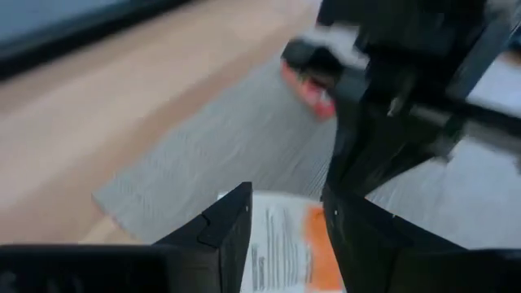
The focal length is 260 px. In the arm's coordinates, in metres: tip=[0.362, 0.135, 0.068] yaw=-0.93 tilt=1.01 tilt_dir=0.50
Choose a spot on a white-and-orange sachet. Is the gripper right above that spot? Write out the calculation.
White-and-orange sachet: at (284, 243)
Spot straight below the gripper: (250, 253)
Offset right in the picture ≈ 0.024 m
Offset up in the picture ≈ 0.008 m
Picture right, in the arm's axes = (cos(yaw), sin(yaw)) = (cos(-0.93), sin(-0.93)) = (0.598, -0.802)
Picture up, in the arm's axes = (-sin(yaw), cos(yaw)) = (0.802, 0.598)
Move = offset right × picture right + offset up × picture up = 0.024 × (0.598, -0.802) + 0.008 × (0.802, 0.598) = (0.021, -0.014) m
New position = tip + move = (0.362, 0.135) + (0.021, -0.014) = (0.383, 0.121) m
Length of the move = √(0.021² + (-0.014)²) = 0.025 m
Lined up (within 0.02 m)? 0.025 ≥ 0.02, so no
